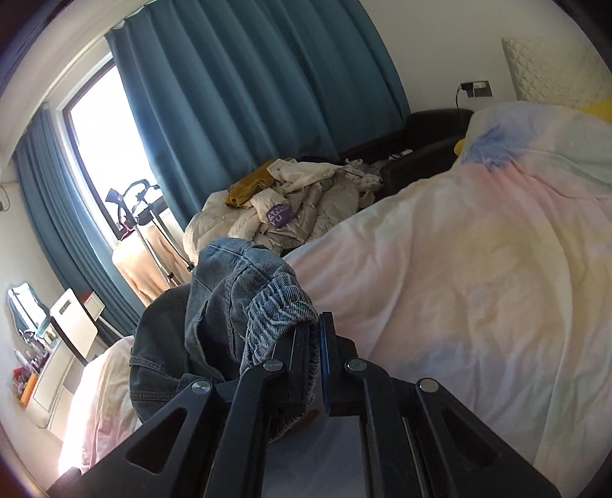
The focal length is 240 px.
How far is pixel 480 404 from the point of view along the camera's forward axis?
0.16 meters

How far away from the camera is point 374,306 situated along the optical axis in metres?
0.33

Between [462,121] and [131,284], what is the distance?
2011mm

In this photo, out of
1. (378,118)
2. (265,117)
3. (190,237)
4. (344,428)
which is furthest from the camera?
(378,118)

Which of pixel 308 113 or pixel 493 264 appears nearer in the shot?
pixel 493 264

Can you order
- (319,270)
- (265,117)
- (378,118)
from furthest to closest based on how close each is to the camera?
(378,118)
(265,117)
(319,270)

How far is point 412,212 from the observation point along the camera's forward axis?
0.45 m

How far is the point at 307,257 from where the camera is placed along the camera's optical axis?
48.1 cm

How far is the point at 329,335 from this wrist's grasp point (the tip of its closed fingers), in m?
0.03

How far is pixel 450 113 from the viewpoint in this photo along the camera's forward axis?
3.082 feet

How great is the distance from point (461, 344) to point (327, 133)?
1.35 meters

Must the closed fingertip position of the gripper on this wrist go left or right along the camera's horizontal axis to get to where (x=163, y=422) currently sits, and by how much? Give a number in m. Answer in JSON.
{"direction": "left", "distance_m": 0.045}

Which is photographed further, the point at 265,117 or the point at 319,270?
the point at 265,117

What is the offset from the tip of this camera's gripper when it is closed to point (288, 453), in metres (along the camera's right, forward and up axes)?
(-0.027, 0.062, -0.180)

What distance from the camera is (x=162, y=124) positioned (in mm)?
1005

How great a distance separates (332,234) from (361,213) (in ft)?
0.29

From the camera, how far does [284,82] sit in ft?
3.65

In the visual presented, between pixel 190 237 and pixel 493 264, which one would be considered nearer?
pixel 493 264

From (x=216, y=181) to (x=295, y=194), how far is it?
2.061ft

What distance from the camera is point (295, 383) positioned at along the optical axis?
0.244 ft

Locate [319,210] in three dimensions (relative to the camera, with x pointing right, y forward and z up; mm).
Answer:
(34, 958, 194)

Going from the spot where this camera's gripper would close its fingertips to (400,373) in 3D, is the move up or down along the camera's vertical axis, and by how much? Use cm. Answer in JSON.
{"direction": "down", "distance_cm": 10.2}

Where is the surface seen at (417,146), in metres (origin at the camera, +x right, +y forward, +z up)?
(0.723, 1.344, 0.757)

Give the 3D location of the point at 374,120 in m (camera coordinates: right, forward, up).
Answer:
(0.428, 1.356, 0.934)

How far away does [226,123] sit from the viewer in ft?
3.74

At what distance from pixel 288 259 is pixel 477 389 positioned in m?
0.42

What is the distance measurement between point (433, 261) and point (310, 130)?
124.1 cm
